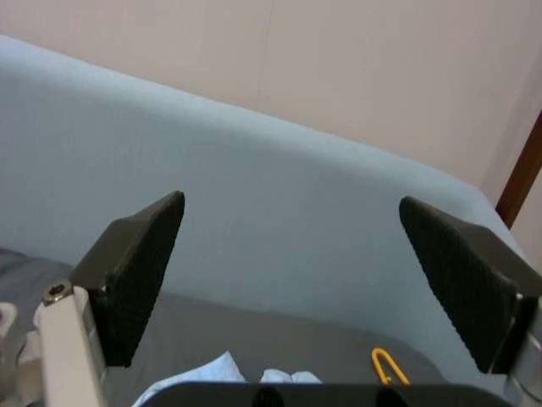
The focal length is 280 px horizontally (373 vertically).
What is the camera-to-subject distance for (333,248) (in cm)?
71.1

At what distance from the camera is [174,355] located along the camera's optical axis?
21.13 inches

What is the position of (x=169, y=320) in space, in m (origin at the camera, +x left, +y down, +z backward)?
(0.226, 0.196, -0.625)

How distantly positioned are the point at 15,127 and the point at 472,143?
3.900ft

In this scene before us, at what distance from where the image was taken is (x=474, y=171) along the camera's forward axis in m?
0.83

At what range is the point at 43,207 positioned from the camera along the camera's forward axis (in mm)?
669

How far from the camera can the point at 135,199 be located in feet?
2.24

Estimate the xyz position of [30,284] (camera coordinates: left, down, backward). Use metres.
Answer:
(0.534, 0.132, -0.609)

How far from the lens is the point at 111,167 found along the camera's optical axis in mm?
638

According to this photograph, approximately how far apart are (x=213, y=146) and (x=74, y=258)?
0.43 m

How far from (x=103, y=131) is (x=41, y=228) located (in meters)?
0.28

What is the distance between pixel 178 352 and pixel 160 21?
577 mm

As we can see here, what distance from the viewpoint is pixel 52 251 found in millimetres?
707

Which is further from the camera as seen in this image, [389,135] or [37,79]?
[389,135]

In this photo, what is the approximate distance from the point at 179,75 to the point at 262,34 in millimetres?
228

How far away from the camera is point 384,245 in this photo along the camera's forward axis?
0.71m

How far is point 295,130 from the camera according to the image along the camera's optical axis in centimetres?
68.3

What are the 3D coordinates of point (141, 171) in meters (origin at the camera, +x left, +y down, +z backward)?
(0.301, -0.060, -0.649)

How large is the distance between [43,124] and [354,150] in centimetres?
71.8
